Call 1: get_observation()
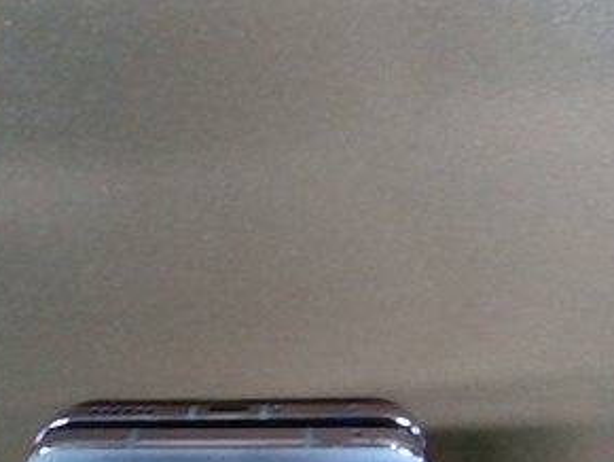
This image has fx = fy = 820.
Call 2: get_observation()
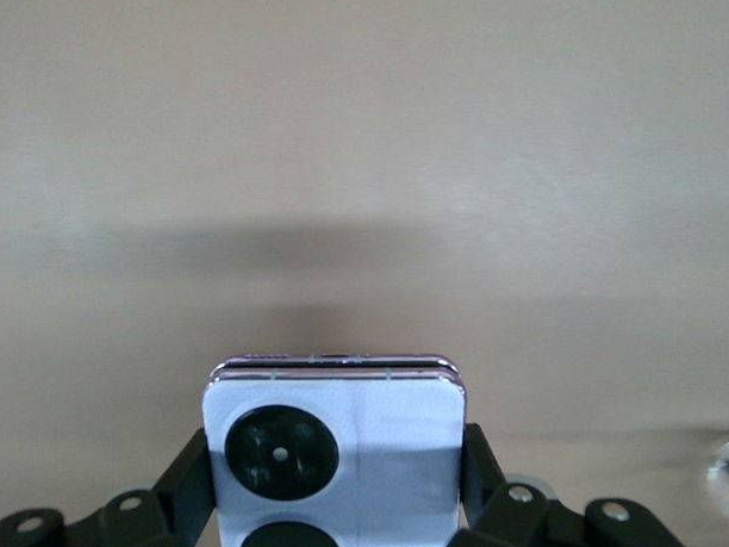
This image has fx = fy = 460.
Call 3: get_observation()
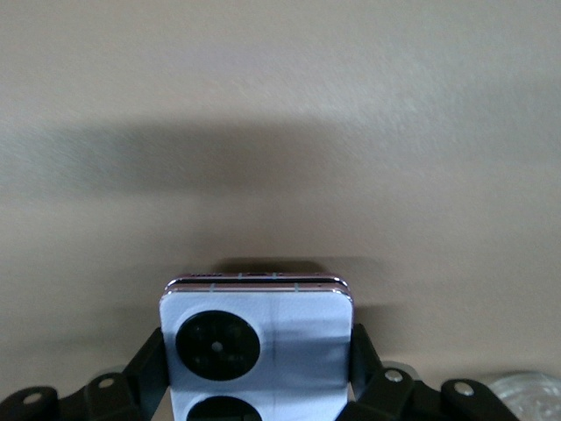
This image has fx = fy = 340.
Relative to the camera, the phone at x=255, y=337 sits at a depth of 12.7 centimetres.
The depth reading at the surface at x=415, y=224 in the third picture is 15.1 centimetres.
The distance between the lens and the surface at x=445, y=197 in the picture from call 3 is 14.9 centimetres.
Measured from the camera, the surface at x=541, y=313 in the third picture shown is 15.9 centimetres away.
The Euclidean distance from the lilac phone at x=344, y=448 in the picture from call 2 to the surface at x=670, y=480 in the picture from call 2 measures 26.4 centimetres.
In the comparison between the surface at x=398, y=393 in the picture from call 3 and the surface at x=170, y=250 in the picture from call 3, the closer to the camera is the surface at x=398, y=393 in the picture from call 3.
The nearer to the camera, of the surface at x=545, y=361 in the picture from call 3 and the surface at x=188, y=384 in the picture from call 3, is the surface at x=188, y=384 in the picture from call 3.
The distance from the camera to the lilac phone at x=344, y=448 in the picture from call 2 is 13.0 centimetres.
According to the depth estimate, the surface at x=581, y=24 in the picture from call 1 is 13.5 centimetres from the camera.
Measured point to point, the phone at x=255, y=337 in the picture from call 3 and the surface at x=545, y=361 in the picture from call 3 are 14.6 centimetres apart.
